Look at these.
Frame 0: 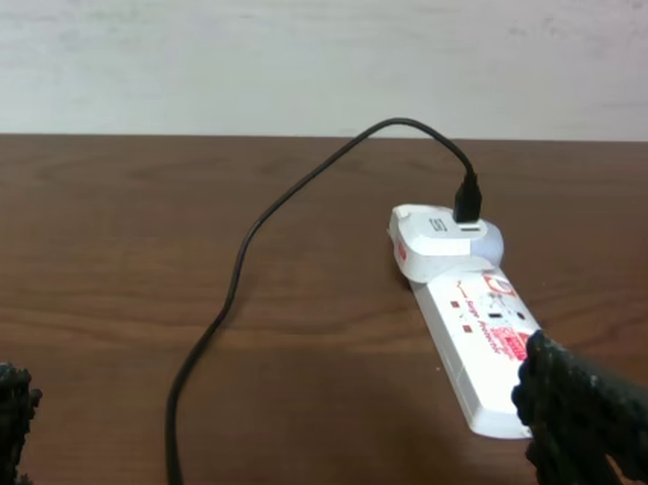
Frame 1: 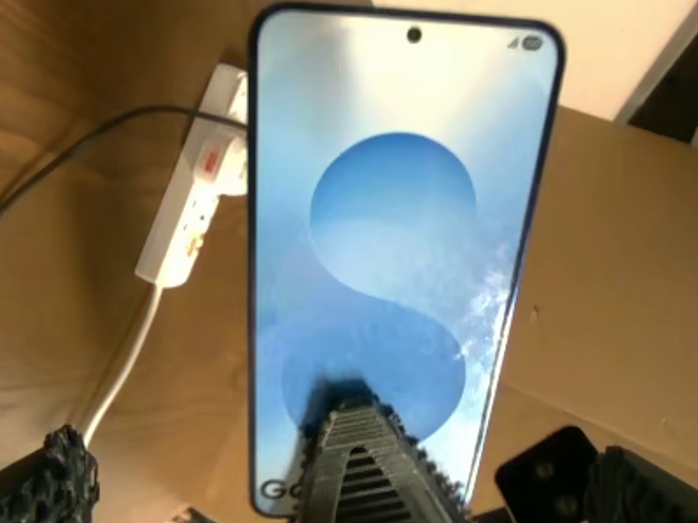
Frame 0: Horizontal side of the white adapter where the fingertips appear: left
